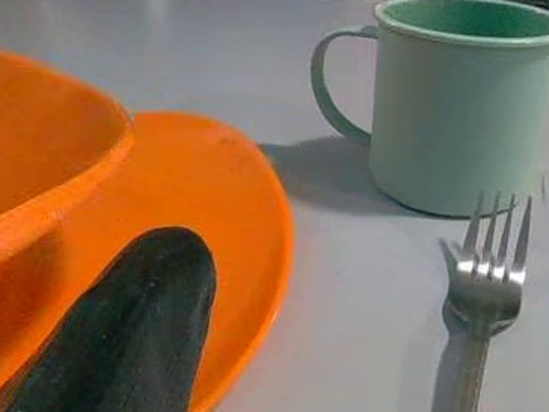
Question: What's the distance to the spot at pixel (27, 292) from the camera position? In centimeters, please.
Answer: Its depth is about 21 centimeters.

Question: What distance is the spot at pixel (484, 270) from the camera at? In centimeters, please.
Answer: Roughly 21 centimeters.

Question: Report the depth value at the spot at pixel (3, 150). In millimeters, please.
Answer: 249 millimeters, roughly.

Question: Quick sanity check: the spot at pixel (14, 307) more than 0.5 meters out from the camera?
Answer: Nope

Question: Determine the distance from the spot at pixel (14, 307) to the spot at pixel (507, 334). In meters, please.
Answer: Somewhere around 0.16 meters.

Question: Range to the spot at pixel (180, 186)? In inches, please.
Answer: 11 inches or so.

